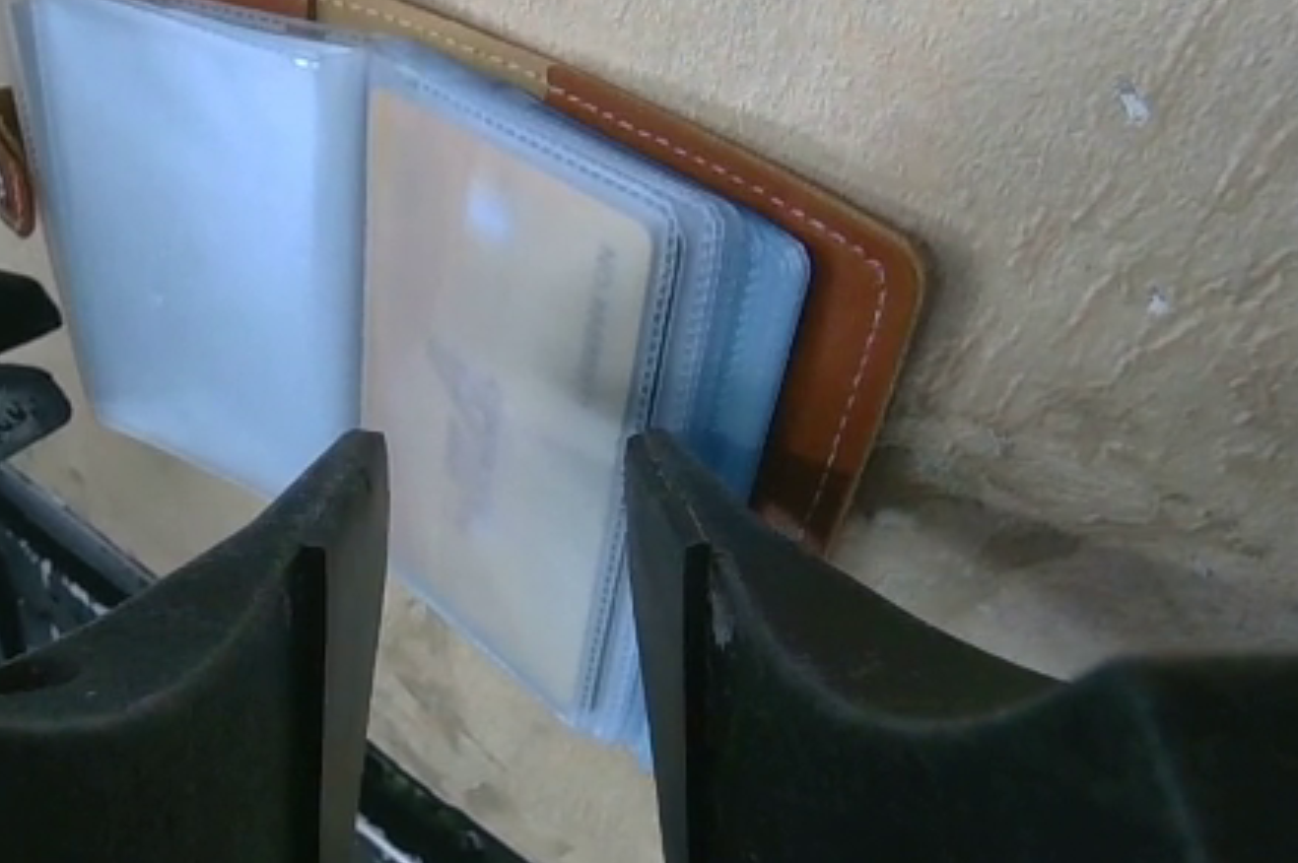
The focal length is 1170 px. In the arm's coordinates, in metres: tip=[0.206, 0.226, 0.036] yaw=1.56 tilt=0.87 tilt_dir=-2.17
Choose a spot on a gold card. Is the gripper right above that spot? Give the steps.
Gold card: at (507, 276)
Spot straight below the gripper: (569, 418)
Offset right in the image: about -0.010 m
Offset up in the image: about 0.018 m
Image right, in the arm's axes = (cos(yaw), sin(yaw)) = (cos(1.56), sin(1.56)) = (0.011, 1.000)
Image up, in the arm's axes = (-sin(yaw), cos(yaw)) = (-1.000, 0.011)
Move = offset right * image right + offset up * image up = -0.010 * (0.011, 1.000) + 0.018 * (-1.000, 0.011) = (-0.018, -0.010) m
New position = tip + move = (0.206, 0.226) + (-0.018, -0.010) = (0.188, 0.216) m
Length of the move = sqrt((-0.018)^2 + (-0.010)^2) = 0.021 m
Lined up (within 0.02 m)? 0.021 >= 0.02, so no
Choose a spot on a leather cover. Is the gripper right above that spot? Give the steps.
Leather cover: at (867, 285)
Spot straight below the gripper: (569, 418)
Offset right in the image: about 0.036 m
Offset up in the image: about 0.027 m
Image right, in the arm's axes = (cos(yaw), sin(yaw)) = (cos(1.56), sin(1.56)) = (0.011, 1.000)
Image up, in the arm's axes = (-sin(yaw), cos(yaw)) = (-1.000, 0.011)
Move = offset right * image right + offset up * image up = 0.036 * (0.011, 1.000) + 0.027 * (-1.000, 0.011) = (-0.027, 0.036) m
New position = tip + move = (0.206, 0.226) + (-0.027, 0.036) = (0.179, 0.262) m
Length of the move = sqrt((-0.027)^2 + 0.036^2) = 0.045 m
Lined up (within 0.02 m)? 0.045 >= 0.02, so no
